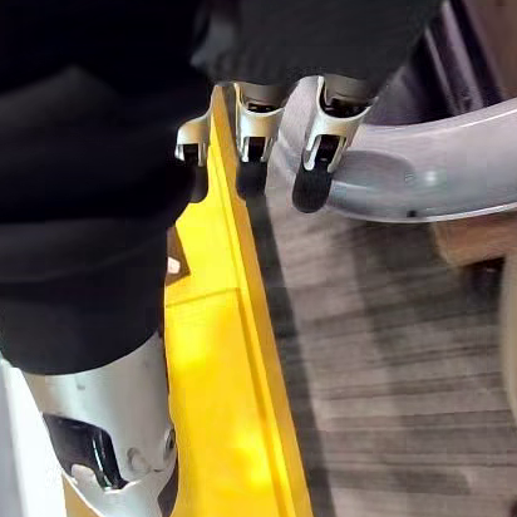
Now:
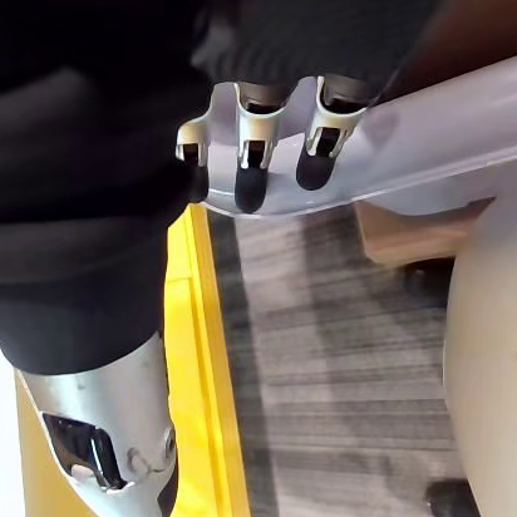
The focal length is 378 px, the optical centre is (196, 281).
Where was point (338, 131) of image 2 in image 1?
on the gripper
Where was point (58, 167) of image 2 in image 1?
on the gripper
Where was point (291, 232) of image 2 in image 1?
[337, 234]
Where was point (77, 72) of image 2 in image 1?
on the gripper
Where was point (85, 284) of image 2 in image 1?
on the gripper
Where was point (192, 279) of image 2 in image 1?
[239, 289]
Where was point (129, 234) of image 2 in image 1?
on the gripper
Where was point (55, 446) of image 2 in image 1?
on the gripper
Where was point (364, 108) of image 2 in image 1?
on the gripper
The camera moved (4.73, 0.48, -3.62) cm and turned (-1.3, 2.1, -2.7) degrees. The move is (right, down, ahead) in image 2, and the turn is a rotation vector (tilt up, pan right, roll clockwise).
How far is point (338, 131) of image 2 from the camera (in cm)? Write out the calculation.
Match in image 1: it moves with the camera, so can't triangulate
Depth by eye ≈ 11.8 cm
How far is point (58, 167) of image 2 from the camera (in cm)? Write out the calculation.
Match in image 1: it moves with the camera, so can't triangulate
Depth by eye ≈ 4.8 cm
